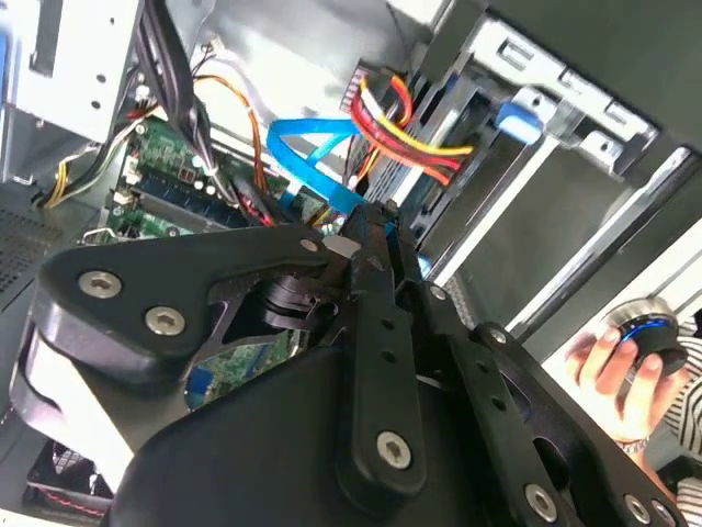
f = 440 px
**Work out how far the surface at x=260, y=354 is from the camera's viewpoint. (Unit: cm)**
Roughly 42.0 cm.

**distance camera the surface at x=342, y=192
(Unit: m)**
It's about 0.168 m away.

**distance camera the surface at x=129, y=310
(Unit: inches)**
2.7 in.

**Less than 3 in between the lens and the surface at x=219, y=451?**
yep

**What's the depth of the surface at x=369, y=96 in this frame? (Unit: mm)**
The surface at x=369, y=96 sits about 175 mm away.

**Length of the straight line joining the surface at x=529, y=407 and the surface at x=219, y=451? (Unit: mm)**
approx 77 mm

